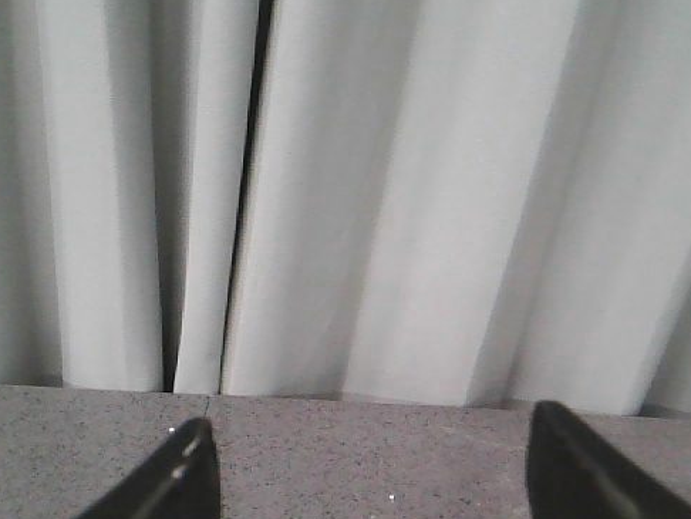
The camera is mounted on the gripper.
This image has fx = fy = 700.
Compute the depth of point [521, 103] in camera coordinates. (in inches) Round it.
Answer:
21 in
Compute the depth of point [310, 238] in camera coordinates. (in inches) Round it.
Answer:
24 in
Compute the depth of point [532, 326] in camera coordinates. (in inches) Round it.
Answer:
27 in
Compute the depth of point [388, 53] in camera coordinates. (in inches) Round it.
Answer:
22 in
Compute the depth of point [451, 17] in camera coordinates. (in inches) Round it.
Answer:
21 in
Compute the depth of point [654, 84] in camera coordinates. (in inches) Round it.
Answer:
22 in
